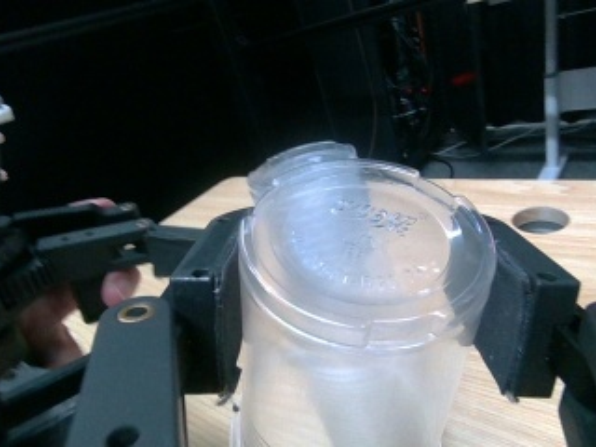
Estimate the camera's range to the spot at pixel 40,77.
Measured from the camera, the spot at pixel 40,77 is 98 cm away.
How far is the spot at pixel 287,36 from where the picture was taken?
The depth at the spot at pixel 287,36 is 132 cm.
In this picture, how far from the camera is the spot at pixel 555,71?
Along the camera's viewing axis, the spot at pixel 555,71 is 138 cm out.
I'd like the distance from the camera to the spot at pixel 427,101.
The distance from the camera to the spot at pixel 427,101 is 194 cm.
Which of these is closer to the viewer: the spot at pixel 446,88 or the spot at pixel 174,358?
Between the spot at pixel 446,88 and the spot at pixel 174,358, the one closer to the camera is the spot at pixel 174,358.
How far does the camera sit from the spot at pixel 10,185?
From the look of it, the spot at pixel 10,185 is 93 cm from the camera.
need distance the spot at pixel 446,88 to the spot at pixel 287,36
Measured in 3D, the distance from the spot at pixel 446,88 to the spot at pixel 287,36 is 99 cm.
